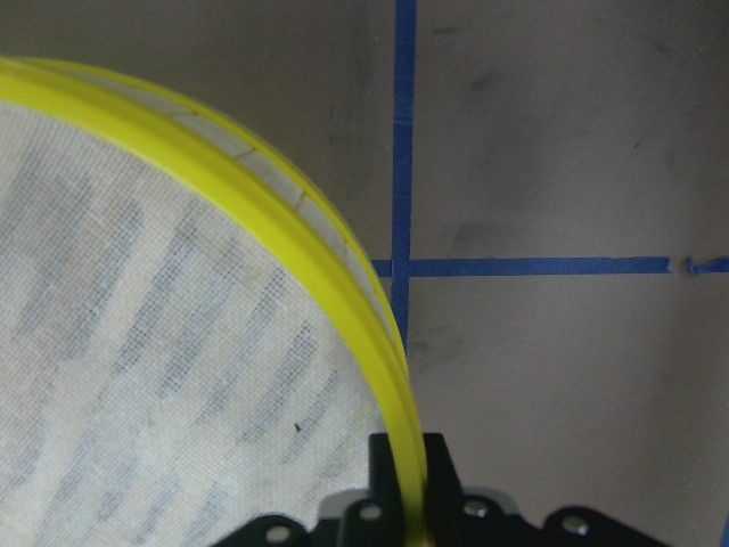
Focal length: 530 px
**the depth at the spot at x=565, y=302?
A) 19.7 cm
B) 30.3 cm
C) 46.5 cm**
B)

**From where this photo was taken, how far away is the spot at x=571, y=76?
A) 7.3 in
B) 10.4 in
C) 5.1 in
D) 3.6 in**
B)

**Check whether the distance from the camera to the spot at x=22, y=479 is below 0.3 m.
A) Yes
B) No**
A)

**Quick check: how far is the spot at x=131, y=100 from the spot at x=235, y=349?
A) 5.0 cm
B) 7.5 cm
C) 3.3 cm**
B)

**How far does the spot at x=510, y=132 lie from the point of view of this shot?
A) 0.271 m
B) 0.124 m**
A)

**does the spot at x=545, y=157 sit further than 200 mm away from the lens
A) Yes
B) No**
A)

